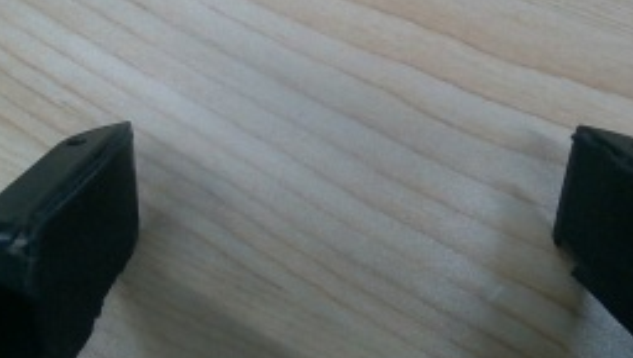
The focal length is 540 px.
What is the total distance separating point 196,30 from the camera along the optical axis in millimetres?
127

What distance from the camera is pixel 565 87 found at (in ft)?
0.40

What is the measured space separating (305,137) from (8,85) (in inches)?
2.76

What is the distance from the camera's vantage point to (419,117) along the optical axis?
4.67 inches

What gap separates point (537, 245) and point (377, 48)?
5.5cm

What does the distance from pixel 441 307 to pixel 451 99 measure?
1.84 inches

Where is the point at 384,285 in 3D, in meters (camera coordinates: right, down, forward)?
(0.012, 0.019, 0.100)

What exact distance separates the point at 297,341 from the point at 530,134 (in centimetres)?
6.6

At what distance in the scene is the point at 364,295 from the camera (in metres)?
0.10

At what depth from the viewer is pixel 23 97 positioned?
0.12 metres

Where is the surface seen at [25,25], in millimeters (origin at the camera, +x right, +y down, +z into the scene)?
(-72, -38, 126)

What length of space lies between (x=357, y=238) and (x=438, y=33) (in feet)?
0.18

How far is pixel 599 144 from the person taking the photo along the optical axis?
88 millimetres

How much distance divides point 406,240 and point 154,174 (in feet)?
0.17

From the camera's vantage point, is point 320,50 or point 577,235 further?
point 320,50

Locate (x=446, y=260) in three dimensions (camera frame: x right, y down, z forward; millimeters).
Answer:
(24, 15, 103)

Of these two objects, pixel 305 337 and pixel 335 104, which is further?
pixel 335 104

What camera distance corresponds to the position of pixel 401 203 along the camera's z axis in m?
0.11

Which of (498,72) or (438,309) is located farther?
(498,72)

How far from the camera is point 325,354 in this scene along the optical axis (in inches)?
3.67

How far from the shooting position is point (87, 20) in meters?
0.13
